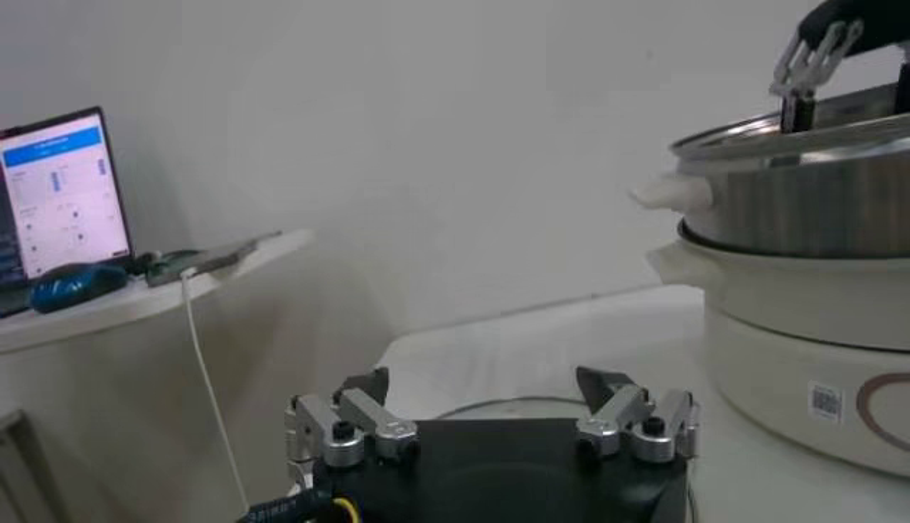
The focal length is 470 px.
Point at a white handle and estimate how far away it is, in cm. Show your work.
Pixel: (680, 193)
Edge pixels: (641, 188), (713, 197)
Apparent size = √((713 - 641)² + (197 - 188)²) = 73 px
Actual size ≈ 5.3 cm
Distance = focal length × actual size / apparent size = 470 × 5.3 / 73 = 34.1 cm
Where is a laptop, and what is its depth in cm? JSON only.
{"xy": [64, 228], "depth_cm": 70.1}
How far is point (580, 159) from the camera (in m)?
0.673
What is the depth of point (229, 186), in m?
0.765
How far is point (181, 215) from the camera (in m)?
0.792
